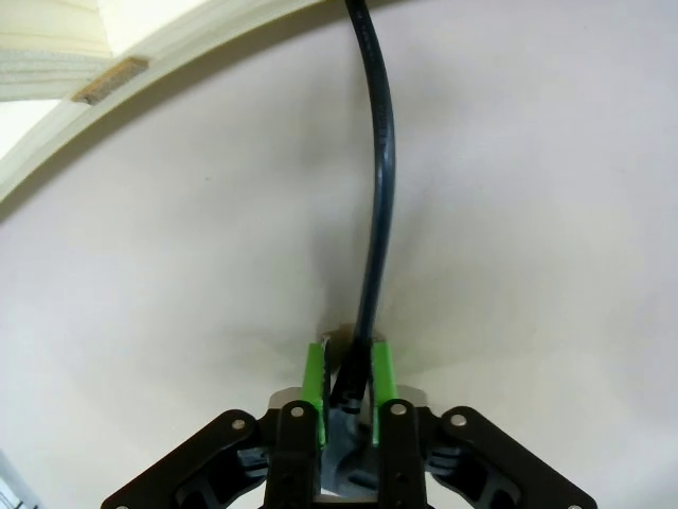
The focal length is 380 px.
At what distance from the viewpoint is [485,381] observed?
0.158 m

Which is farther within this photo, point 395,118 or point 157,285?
point 157,285

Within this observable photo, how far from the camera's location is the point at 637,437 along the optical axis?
0.161 meters

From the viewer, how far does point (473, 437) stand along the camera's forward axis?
8.9cm

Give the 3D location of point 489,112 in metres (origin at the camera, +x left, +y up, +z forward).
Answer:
(-0.054, 0.054, 0.123)

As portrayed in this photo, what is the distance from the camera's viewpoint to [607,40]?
0.106 metres

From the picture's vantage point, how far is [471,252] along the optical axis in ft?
0.461

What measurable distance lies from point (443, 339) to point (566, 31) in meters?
0.134

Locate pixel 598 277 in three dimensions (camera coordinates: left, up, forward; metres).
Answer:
(-0.109, -0.006, 0.137)

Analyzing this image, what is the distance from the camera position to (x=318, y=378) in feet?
0.393

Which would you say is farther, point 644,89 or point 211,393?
point 211,393

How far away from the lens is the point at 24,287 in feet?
0.572

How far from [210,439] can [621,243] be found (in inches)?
6.59

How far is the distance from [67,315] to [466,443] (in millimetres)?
204

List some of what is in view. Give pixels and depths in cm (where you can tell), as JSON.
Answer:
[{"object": "wooden shelf", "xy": [117, 75], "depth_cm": 7.5}, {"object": "thin black cable", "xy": [380, 192]}]

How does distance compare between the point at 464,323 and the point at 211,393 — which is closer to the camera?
the point at 464,323

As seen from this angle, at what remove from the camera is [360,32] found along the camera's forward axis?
0.116m

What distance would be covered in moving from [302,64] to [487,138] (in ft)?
0.233
